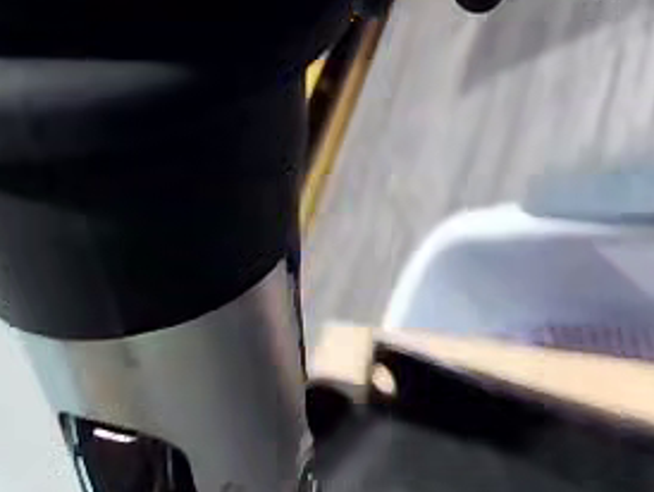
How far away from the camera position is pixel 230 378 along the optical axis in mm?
74

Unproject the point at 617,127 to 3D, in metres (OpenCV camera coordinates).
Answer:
(0.455, -0.185, 1.087)

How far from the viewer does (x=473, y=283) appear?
1.259ft

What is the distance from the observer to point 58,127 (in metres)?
0.05

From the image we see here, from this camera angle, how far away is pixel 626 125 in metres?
1.07

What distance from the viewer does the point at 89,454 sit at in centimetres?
7.7

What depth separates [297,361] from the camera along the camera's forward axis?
0.269ft

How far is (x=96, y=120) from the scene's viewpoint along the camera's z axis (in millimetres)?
54

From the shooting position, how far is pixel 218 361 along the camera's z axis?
7.2 cm

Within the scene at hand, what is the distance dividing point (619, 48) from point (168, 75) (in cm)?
125.5

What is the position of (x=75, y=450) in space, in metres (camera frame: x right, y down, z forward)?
(-0.025, 0.020, 0.078)

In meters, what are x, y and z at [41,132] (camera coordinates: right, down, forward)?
(-0.021, -0.009, 0.054)

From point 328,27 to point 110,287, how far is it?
30 mm

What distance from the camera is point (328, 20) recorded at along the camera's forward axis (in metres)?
0.06
